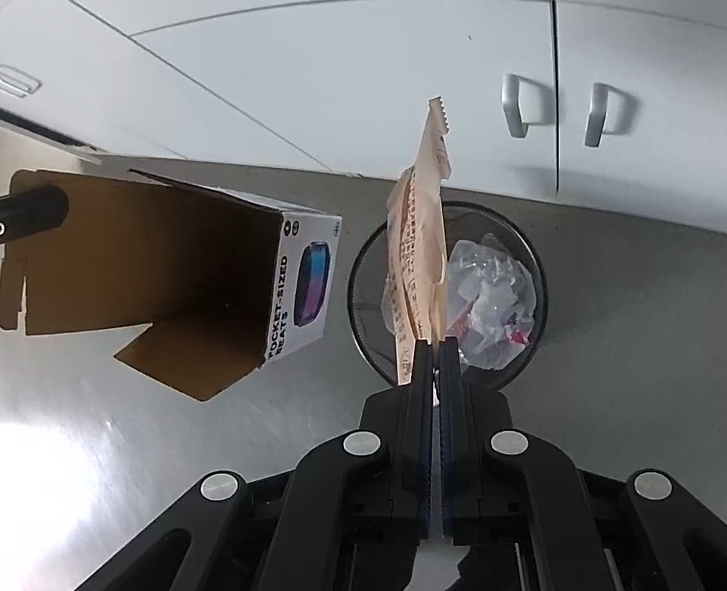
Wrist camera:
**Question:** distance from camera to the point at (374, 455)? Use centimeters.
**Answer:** 8.0

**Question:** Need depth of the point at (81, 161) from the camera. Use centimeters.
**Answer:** 131.4

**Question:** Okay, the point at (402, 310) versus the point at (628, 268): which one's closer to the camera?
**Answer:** point at (402, 310)

